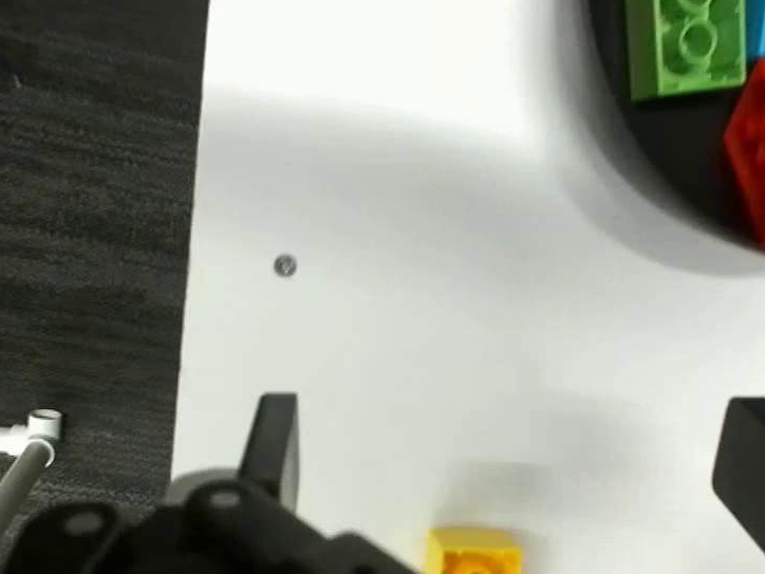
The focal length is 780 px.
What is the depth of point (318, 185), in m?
0.270
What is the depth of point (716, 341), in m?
0.307
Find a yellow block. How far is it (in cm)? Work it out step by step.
Location: (476, 561)
Edge pixels: (425, 565), (522, 565)
Size in the image = 522 - 425 = 97 px
Actual size ~ 3.6 cm
Depth = focal length * actual size / size in the image = 780 * 3.6 / 97 = 28.9 cm
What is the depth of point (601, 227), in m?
0.290
